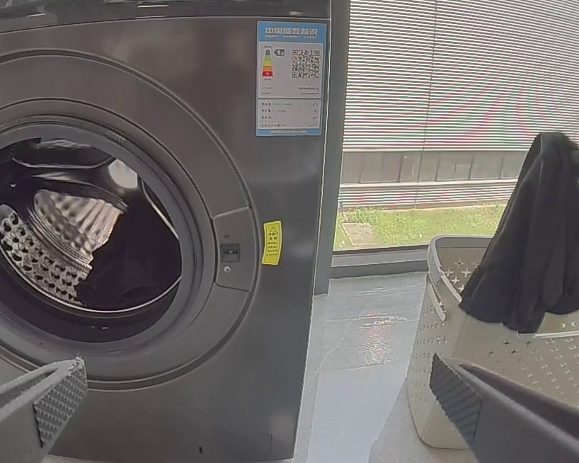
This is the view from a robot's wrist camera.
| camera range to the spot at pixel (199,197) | 38 centimetres |
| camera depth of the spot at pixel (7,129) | 31 centimetres |
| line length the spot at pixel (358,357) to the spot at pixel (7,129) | 86 centimetres |
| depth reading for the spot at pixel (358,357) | 91 centimetres |
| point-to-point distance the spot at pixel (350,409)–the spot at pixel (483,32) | 107 centimetres |
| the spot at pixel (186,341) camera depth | 47 centimetres |
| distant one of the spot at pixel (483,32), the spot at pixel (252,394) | The spot at pixel (483,32) |
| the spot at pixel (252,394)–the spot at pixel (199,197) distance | 32 centimetres |
